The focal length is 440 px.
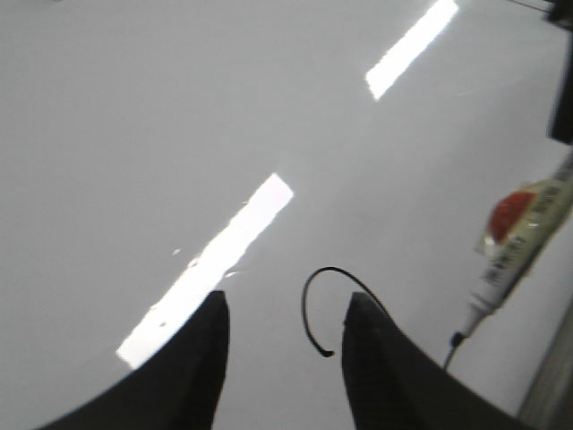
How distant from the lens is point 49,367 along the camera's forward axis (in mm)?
287

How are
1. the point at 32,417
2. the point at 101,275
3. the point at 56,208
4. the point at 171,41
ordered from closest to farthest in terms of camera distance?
1. the point at 32,417
2. the point at 101,275
3. the point at 56,208
4. the point at 171,41

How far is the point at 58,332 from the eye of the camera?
30.1 cm

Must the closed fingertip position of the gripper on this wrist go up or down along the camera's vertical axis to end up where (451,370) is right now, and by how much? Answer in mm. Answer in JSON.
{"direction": "down", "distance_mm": 72}

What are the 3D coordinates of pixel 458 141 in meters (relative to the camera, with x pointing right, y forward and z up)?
(0.151, 0.390, 0.049)

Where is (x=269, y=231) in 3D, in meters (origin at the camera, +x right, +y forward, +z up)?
(-0.013, 0.341, -0.027)

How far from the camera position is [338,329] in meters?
0.291

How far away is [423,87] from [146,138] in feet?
0.880

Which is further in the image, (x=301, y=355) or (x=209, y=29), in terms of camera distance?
(x=209, y=29)

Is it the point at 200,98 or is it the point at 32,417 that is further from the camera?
the point at 200,98

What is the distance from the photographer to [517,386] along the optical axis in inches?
10.33

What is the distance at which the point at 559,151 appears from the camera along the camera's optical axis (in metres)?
0.379

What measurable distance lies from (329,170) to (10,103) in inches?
12.40

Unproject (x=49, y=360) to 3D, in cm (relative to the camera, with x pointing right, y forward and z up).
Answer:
(-15.4, 29.0, -10.6)

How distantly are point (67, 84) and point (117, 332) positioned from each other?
271 millimetres

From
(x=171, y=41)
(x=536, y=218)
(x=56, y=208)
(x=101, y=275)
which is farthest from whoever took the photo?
(x=171, y=41)

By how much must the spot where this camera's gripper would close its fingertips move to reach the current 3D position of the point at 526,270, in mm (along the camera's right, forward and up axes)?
(104, 77, 1)

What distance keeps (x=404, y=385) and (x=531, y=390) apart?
0.240m

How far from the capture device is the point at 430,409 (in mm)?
66

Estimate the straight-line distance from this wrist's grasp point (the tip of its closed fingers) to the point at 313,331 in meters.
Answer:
0.184

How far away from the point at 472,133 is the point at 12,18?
51.9cm

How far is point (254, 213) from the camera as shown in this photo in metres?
0.352

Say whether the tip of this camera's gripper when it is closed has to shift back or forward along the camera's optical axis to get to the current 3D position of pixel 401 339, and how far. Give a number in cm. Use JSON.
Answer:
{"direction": "back", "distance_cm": 2.6}

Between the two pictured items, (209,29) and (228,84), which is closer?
(228,84)

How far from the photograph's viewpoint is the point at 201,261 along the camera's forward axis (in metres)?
0.329

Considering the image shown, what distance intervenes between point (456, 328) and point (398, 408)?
238 mm

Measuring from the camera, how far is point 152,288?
317 mm
